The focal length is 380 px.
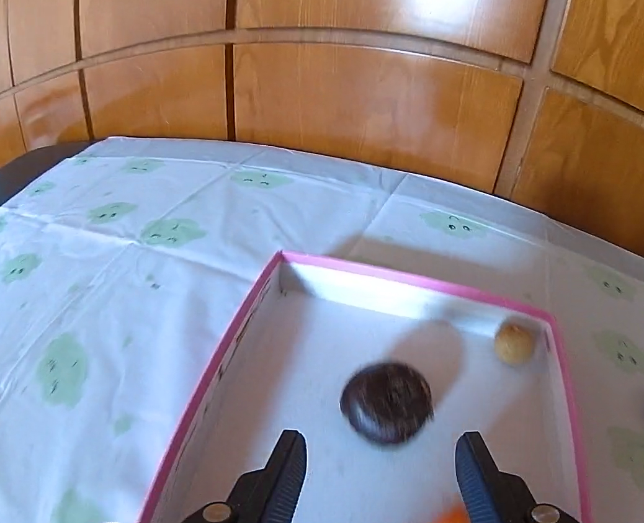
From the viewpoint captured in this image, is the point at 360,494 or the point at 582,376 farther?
the point at 582,376

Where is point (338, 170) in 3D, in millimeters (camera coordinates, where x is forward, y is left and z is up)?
(423, -16, 103)

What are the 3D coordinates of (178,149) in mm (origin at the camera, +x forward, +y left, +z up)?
(496, 203, 163)

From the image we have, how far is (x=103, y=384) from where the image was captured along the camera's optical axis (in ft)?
0.649

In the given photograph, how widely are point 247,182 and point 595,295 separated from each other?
0.359 metres

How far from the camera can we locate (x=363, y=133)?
1.495ft

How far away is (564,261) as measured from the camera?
312 millimetres

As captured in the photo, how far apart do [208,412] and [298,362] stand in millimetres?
61

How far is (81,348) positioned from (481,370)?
26.4 centimetres

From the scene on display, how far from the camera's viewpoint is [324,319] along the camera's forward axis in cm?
23.6

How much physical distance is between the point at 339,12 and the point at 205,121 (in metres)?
0.258

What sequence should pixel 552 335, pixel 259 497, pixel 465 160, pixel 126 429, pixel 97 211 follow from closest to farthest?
pixel 259 497, pixel 126 429, pixel 552 335, pixel 97 211, pixel 465 160

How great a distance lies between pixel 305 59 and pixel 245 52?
90 millimetres

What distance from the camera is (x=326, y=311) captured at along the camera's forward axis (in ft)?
0.791

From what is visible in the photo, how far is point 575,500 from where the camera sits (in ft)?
0.394

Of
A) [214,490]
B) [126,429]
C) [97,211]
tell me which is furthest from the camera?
[97,211]

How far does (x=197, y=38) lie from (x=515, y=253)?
1.643 ft

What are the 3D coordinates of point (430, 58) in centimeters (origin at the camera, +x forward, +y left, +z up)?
(37.1, -10.9, 23.2)

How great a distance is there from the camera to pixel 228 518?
0.067m

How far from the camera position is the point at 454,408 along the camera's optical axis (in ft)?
0.609

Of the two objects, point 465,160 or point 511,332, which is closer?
point 511,332

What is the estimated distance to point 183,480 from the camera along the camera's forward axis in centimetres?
14.2

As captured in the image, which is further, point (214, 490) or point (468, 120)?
point (468, 120)
